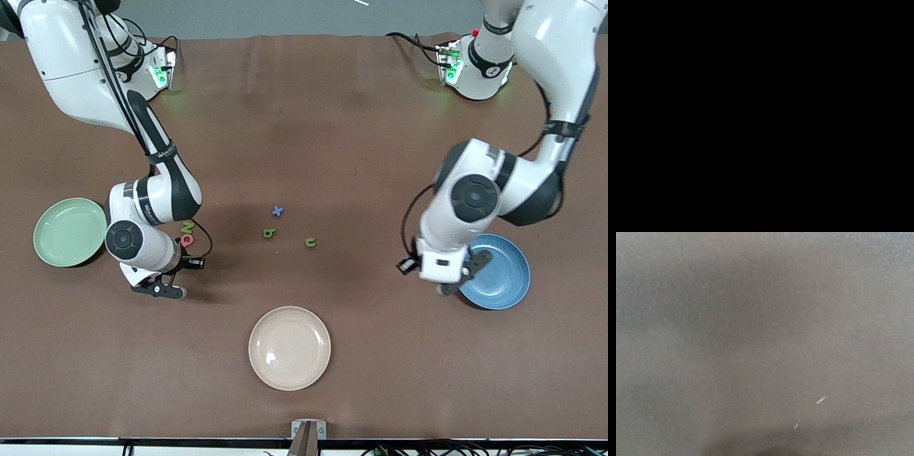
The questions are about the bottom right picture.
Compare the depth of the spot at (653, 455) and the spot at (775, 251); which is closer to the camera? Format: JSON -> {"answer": "spot at (775, 251)"}
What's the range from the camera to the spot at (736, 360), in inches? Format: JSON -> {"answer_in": 5.7}
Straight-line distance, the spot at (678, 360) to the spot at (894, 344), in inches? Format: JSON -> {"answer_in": 3.1}
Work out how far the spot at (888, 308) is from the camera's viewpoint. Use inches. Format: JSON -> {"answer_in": 5.3}
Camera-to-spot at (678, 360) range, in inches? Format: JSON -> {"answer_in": 5.7}
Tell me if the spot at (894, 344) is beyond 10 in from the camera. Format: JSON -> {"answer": false}
